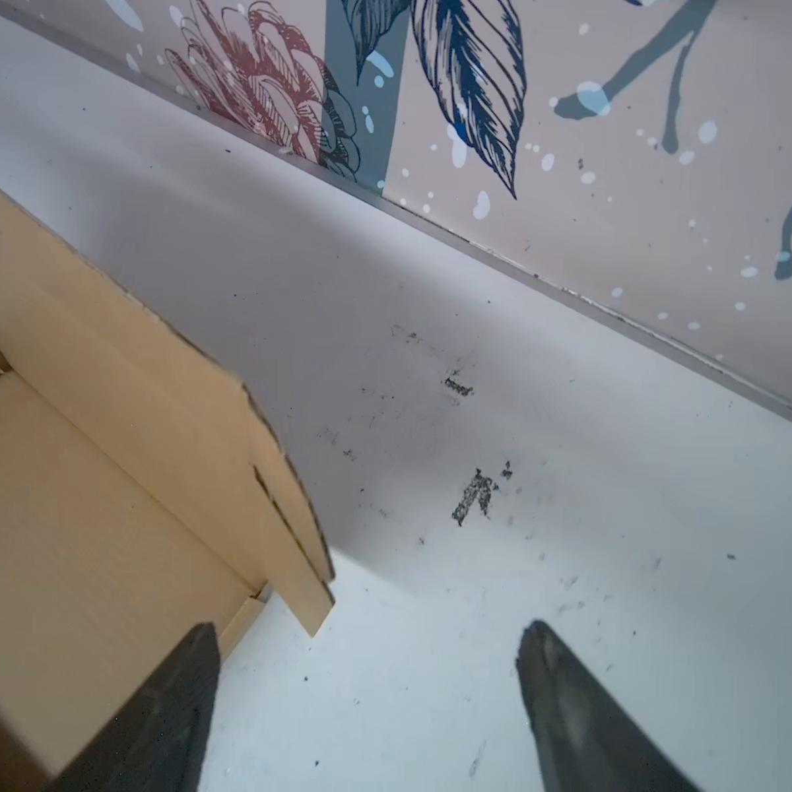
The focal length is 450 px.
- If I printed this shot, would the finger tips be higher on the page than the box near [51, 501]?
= no
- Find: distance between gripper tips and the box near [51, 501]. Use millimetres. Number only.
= 328
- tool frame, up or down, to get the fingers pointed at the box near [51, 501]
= down
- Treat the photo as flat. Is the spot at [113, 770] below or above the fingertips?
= below
